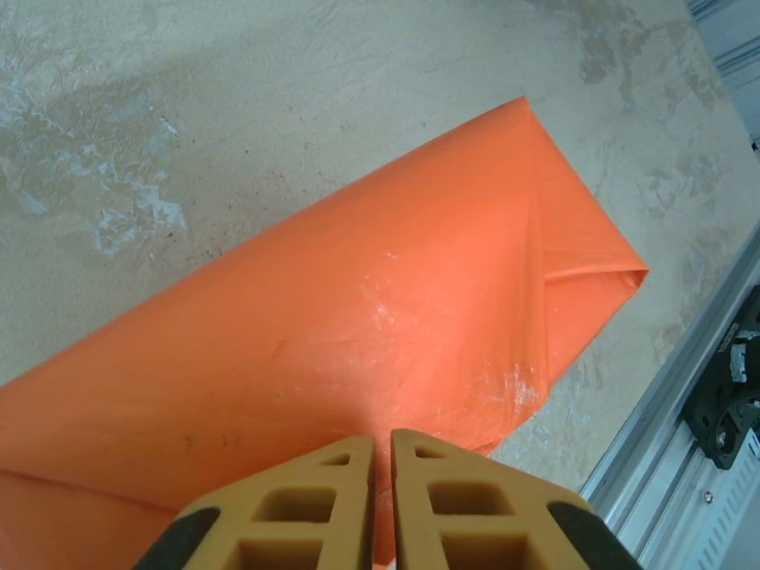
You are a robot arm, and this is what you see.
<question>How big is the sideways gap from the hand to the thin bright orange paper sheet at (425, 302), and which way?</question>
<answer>0.4 in to the right, approximately.</answer>
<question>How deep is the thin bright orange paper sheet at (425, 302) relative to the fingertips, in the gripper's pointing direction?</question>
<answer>I'd say 0.8 in.</answer>
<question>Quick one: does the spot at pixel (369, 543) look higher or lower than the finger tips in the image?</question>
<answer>In the image, the spot at pixel (369, 543) appears lower than the finger tips.</answer>
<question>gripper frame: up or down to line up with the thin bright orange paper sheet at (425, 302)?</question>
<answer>Shift up.</answer>
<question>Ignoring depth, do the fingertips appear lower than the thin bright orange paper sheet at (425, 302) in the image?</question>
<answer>Yes.</answer>
